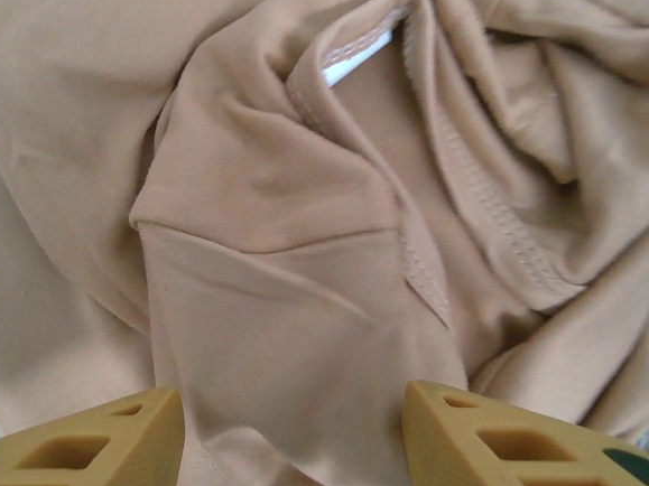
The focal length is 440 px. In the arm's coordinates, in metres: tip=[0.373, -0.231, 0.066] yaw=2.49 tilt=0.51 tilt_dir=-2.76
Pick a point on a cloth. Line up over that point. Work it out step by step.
Cloth: at (306, 245)
Spot straight below the gripper: (286, 398)
Error right in the image ≈ 0.006 m
Error up in the image ≈ 0.033 m
Image right, in the arm's axes = (cos(yaw), sin(yaw)) = (cos(2.49), sin(2.49)) = (-0.795, 0.606)
Image up, in the arm's axes = (-sin(yaw), cos(yaw)) = (-0.606, -0.795)
Move = error right × image right + error up × image up = 0.006 × (-0.795, 0.606) + 0.033 × (-0.606, -0.795) = (-0.025, -0.023) m
Goal = tip + move = (0.373, -0.231) + (-0.025, -0.023) = (0.348, -0.254) m
Length of the move = √((-0.025)² + (-0.023)²) = 0.034 m
Already lined up (within 0.02 m)? 0.034 ≥ 0.02, so no
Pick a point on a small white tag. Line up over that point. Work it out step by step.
Small white tag: at (333, 73)
Spot straight below the gripper: (286, 398)
Error right in the image ≈ 0.016 m
Error up in the image ≈ 0.078 m
Image right, in the arm's axes = (cos(yaw), sin(yaw)) = (cos(2.49), sin(2.49)) = (-0.795, 0.606)
Image up, in the arm's axes = (-sin(yaw), cos(yaw)) = (-0.606, -0.795)
Move = error right × image right + error up × image up = 0.016 × (-0.795, 0.606) + 0.078 × (-0.606, -0.795) = (-0.060, -0.052) m
Goal = tip + move = (0.373, -0.231) + (-0.060, -0.052) = (0.313, -0.283) m
Length of the move = √((-0.060)² + (-0.052)²) = 0.079 m
Already lined up (within 0.02 m)? 0.079 ≥ 0.02, so no
